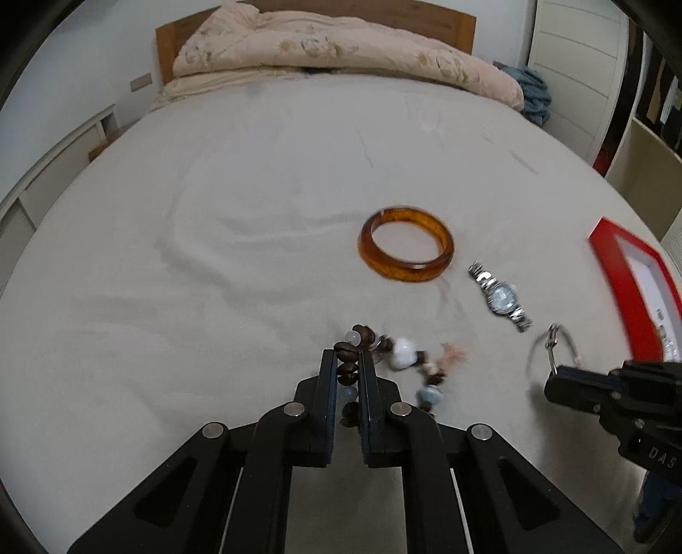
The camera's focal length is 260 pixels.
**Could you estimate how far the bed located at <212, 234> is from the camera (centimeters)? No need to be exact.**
21 centimeters

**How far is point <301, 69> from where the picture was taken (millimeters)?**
777 millimeters

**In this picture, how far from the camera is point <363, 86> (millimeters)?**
638 millimeters

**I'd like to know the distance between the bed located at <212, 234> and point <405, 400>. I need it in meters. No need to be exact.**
0.20 meters

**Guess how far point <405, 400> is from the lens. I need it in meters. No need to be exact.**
0.13 meters

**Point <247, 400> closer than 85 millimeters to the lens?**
no

